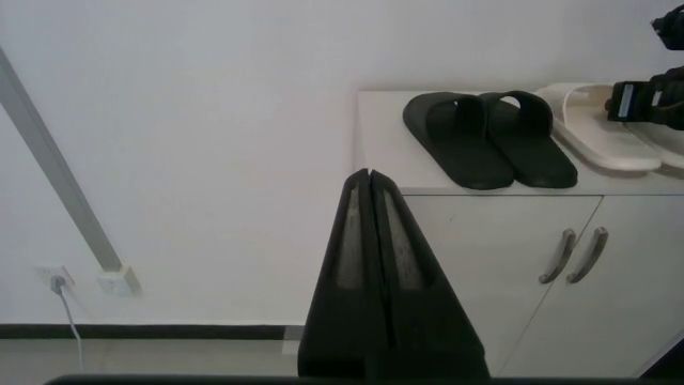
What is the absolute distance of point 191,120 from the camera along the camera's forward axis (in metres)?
0.49

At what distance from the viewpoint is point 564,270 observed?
0.35m

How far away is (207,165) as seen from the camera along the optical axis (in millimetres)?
530

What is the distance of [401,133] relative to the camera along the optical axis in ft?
1.18

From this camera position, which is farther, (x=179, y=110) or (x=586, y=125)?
(x=179, y=110)

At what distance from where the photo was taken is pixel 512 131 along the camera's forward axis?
33.9 centimetres

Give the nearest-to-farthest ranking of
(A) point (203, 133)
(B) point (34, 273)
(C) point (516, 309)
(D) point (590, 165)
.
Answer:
(D) point (590, 165), (C) point (516, 309), (A) point (203, 133), (B) point (34, 273)

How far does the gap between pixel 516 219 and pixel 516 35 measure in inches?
10.75

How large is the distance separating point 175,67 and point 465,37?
376 millimetres

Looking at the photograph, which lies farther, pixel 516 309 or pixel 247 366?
pixel 247 366

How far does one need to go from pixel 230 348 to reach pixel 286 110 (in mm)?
582

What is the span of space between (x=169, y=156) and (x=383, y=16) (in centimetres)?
36.3

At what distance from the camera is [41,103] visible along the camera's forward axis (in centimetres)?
46.8

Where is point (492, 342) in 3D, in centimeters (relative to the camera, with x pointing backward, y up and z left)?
(-44.4, -18.8, -19.6)

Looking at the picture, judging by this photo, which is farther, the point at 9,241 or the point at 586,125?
the point at 9,241

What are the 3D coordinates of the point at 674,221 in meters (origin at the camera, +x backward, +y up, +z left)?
(-0.322, -0.023, -0.317)

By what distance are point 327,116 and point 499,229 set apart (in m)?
0.28

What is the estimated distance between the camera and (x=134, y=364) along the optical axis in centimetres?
75.6

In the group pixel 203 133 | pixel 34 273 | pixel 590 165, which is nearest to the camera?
pixel 590 165

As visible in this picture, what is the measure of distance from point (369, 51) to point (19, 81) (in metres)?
0.46

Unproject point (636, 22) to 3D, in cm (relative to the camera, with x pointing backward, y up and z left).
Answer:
(-43.8, 22.5, -38.2)

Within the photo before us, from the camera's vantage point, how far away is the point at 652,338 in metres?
0.45

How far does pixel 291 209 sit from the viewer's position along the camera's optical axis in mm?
583
